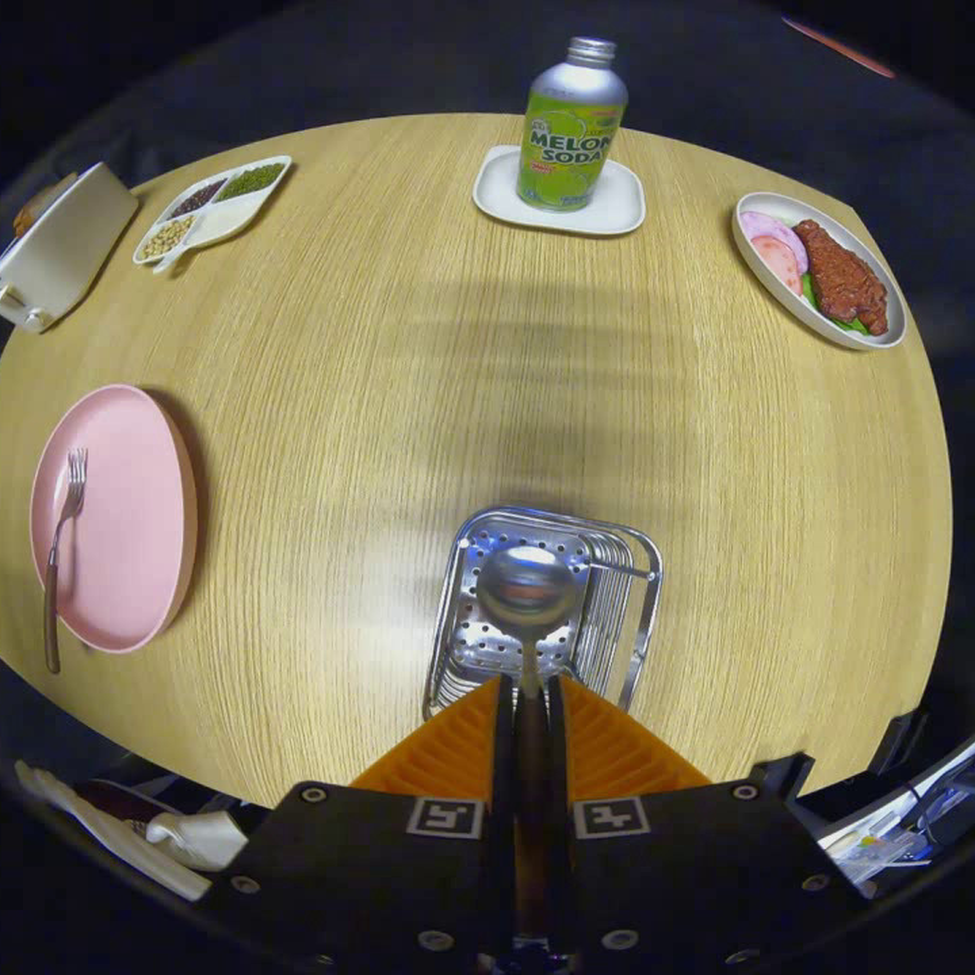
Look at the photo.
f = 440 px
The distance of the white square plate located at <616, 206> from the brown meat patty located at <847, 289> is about 8.0 inches.
